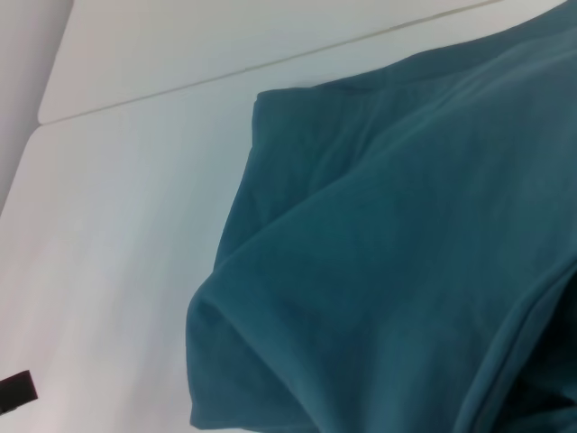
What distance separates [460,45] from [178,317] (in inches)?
10.87

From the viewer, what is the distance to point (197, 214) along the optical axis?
1.473ft

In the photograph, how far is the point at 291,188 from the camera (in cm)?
38.0

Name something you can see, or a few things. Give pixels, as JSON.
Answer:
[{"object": "shirt", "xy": [397, 271]}]

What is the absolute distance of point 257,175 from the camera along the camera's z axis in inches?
15.90

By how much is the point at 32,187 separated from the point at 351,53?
1.534 feet

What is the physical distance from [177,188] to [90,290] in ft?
0.434

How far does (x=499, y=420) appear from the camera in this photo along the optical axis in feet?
0.748

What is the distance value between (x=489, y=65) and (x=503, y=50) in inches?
0.47

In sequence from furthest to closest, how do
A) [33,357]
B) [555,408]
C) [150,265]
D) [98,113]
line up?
[98,113]
[33,357]
[150,265]
[555,408]

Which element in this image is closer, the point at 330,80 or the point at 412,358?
the point at 412,358

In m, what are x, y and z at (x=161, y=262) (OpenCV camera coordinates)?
(-0.110, 0.037, 0.458)

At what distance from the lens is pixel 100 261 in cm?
52.0

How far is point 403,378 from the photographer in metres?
0.236

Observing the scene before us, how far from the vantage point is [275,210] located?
37.9 centimetres

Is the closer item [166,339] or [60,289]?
[166,339]

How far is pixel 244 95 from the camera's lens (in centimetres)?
46.1

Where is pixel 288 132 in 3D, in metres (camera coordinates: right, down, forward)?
(-0.004, -0.064, 0.403)
